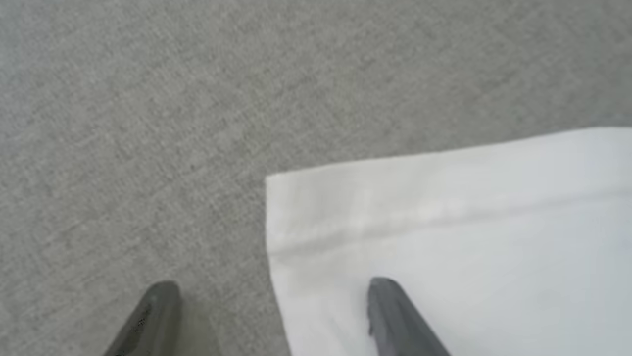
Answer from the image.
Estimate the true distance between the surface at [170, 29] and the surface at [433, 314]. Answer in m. 0.098 m
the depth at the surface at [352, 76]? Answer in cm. 12.8 cm
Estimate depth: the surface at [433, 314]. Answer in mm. 101 mm
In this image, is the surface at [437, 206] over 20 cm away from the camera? no
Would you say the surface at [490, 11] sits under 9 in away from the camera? yes
